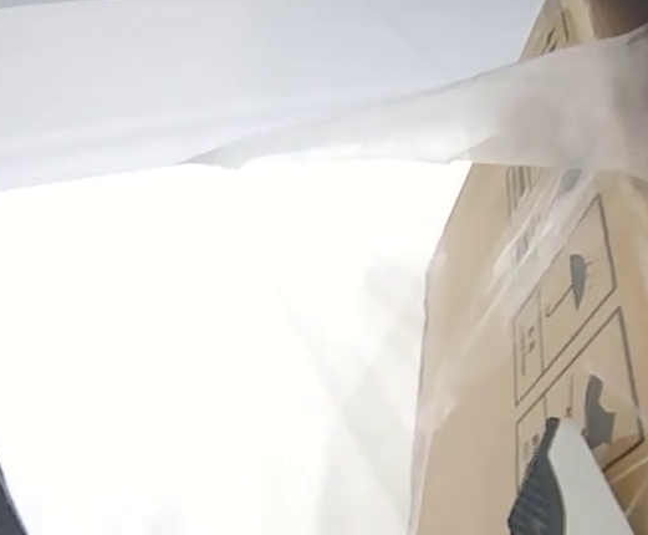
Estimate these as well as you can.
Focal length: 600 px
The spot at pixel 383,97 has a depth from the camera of 175 cm.
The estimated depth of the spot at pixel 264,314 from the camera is 31 cm.
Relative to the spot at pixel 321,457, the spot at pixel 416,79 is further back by 160 cm.
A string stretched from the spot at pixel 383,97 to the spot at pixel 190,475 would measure 162 cm.
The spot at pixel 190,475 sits 24 cm from the camera.
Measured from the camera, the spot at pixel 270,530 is 23 cm away.
